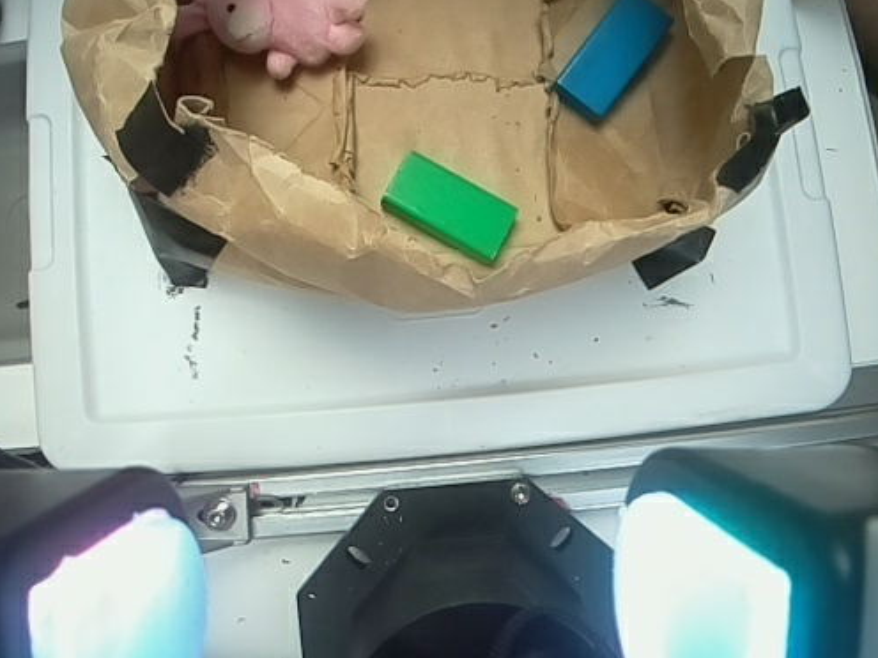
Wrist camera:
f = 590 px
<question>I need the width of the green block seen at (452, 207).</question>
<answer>33 mm wide.</answer>
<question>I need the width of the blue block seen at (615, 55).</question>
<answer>29 mm wide.</answer>
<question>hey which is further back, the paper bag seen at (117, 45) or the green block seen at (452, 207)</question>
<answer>My answer is the green block.</answer>
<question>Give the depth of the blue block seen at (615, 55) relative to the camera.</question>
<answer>I'd say 280 mm.</answer>
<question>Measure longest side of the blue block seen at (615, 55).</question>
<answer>Somewhere around 66 mm.</answer>
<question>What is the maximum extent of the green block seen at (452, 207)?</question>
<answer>That's around 62 mm.</answer>
